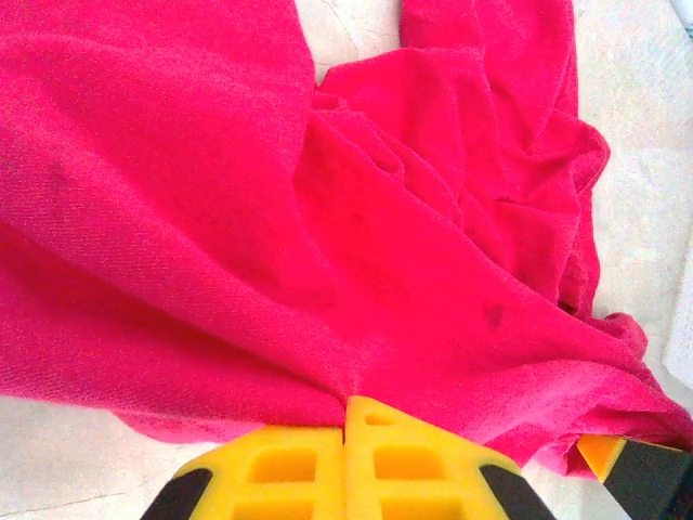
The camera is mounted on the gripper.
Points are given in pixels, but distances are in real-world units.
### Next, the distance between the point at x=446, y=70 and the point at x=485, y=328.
~0.14 m

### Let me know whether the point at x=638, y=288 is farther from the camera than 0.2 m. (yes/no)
yes

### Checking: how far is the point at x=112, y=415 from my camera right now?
~0.17 m

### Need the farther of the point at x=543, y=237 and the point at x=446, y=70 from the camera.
the point at x=543, y=237

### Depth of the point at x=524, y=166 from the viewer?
~0.29 m

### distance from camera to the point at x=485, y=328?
~0.22 m

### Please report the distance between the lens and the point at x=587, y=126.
~0.31 m

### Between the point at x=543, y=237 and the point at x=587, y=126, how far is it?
~0.10 m

